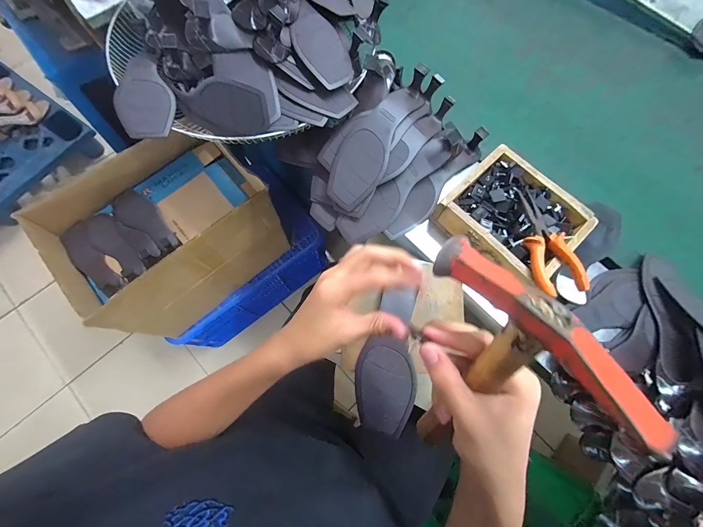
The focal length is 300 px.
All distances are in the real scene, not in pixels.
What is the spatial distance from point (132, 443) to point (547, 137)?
84.5 centimetres

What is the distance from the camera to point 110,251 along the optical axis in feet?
2.269

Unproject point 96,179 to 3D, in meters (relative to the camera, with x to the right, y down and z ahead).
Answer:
(-0.586, -0.192, 0.679)

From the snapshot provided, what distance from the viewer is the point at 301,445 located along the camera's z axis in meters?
0.360

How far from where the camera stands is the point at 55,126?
128.6 centimetres

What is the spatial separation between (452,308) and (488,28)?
26.55 inches

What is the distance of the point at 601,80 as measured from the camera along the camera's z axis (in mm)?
617

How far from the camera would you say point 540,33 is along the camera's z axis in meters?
0.657

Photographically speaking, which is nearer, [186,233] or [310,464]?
[310,464]

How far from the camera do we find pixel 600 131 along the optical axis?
0.613 metres

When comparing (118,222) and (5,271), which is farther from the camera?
(5,271)

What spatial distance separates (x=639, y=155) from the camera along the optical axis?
59.5 centimetres

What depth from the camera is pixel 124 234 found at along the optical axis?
0.709 meters

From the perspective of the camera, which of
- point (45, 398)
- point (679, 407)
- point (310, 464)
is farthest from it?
point (45, 398)

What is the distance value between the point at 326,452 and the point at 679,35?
1071mm

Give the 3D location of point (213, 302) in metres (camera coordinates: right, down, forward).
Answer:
(-0.411, 0.116, 0.882)

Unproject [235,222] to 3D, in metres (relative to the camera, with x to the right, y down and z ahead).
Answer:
(-0.267, -0.094, 0.679)

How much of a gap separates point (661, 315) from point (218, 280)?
900mm

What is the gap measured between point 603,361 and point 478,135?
43.1 centimetres

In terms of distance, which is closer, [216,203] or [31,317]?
[216,203]

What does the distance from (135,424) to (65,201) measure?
0.615m

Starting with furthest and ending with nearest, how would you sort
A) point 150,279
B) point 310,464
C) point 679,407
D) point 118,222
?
point 118,222
point 150,279
point 679,407
point 310,464

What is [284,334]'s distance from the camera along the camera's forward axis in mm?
294
